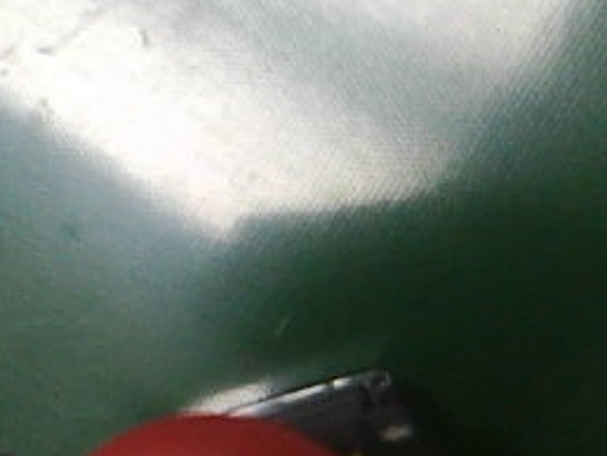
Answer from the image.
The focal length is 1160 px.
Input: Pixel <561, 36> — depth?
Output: 174 mm
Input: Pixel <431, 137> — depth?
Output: 174 mm
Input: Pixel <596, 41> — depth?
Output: 173 mm
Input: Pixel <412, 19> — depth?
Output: 175 mm
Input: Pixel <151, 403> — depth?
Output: 176 mm
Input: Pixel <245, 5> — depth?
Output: 176 mm
